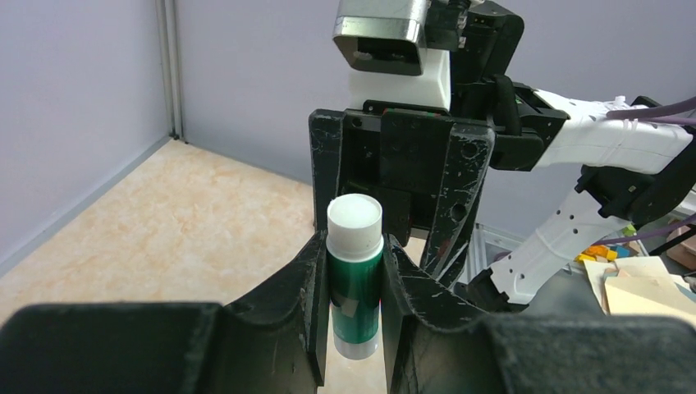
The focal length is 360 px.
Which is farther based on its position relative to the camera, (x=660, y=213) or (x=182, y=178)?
(x=182, y=178)

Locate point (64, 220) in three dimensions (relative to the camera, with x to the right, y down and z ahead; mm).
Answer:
(-516, 42, 625)

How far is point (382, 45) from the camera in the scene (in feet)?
0.529

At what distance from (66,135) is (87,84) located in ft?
0.310

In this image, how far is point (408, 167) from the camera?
0.206 meters

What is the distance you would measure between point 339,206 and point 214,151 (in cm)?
88.0

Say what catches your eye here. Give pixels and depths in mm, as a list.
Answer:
- green glue stick (354,275): 117 mm

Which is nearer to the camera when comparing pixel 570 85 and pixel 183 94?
pixel 570 85

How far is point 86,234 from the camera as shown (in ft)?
2.021

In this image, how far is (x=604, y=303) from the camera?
0.791 m

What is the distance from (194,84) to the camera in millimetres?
828

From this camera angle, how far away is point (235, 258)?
2.149ft

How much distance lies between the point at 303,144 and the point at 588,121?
65.2 cm

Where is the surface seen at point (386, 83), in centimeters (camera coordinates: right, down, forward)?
(1.8, -6.2, 19.3)

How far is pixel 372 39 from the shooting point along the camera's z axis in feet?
0.522

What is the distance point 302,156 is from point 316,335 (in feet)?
2.677

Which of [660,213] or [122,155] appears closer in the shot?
[660,213]

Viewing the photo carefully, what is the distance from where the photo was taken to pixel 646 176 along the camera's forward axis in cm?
39.0
